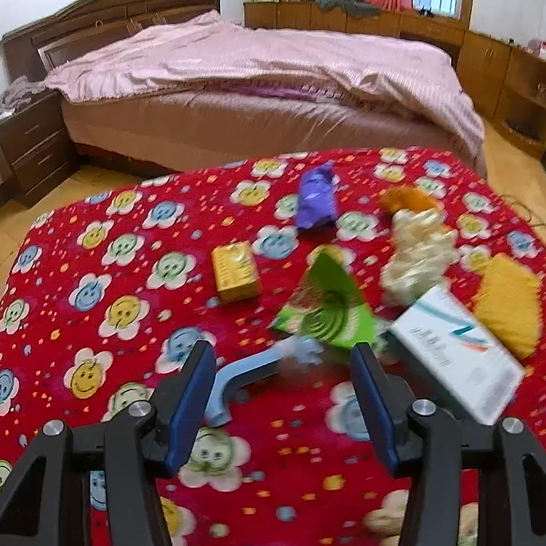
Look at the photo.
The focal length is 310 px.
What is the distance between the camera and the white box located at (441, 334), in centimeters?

16.5 cm

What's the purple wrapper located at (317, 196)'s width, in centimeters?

3.1 cm

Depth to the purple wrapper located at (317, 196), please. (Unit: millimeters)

262 mm

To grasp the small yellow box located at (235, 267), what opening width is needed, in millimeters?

28 mm

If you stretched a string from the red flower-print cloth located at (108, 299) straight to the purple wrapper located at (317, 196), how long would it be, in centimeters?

19.1 cm

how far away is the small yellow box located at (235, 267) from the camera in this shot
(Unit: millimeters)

212 mm

